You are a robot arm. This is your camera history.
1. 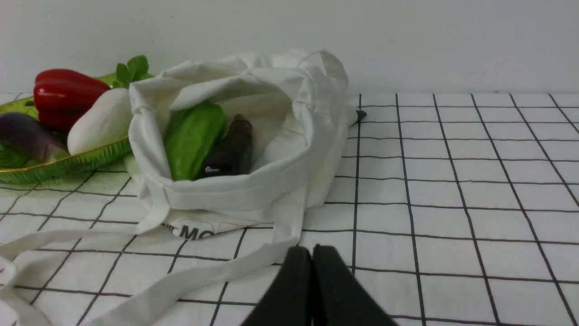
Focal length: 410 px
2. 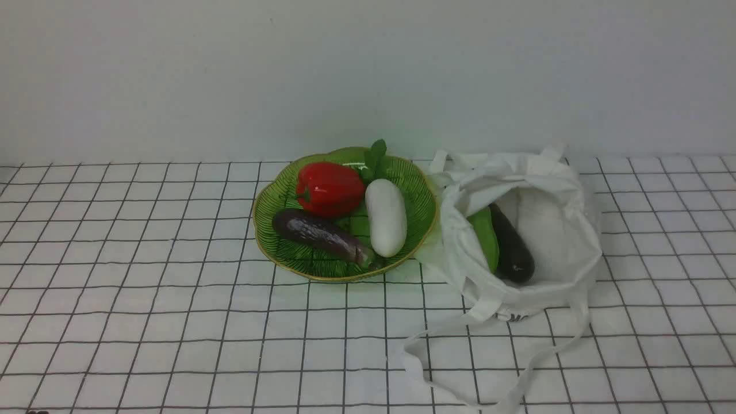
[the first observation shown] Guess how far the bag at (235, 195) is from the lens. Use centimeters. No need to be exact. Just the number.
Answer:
33
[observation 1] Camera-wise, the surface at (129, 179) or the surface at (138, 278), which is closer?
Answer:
surface at (138, 278)
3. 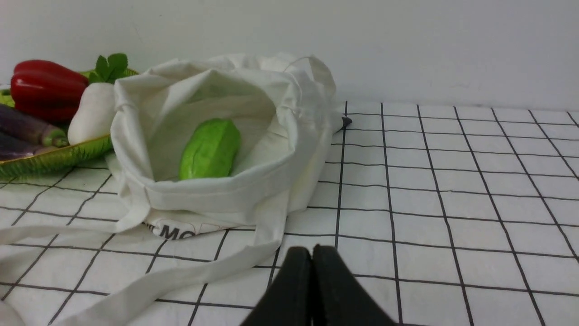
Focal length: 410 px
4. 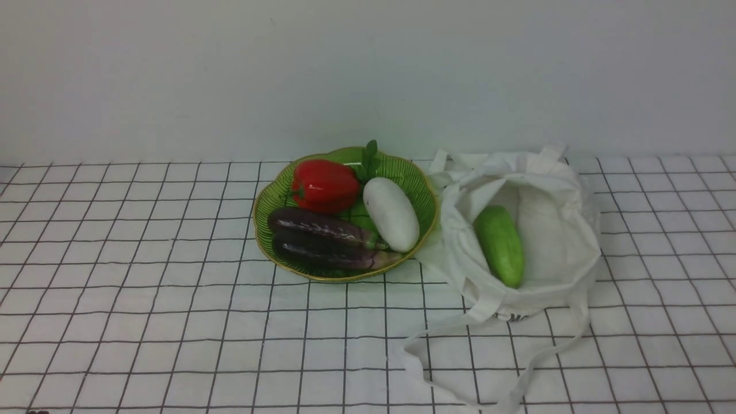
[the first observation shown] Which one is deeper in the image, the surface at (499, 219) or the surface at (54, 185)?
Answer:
surface at (54, 185)
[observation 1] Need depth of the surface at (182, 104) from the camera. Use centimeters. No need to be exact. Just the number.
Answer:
41
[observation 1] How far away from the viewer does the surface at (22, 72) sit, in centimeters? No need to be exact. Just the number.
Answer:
65
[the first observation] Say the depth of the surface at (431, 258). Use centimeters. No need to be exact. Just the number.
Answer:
33
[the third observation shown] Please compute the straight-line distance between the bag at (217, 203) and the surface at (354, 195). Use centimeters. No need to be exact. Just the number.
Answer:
14
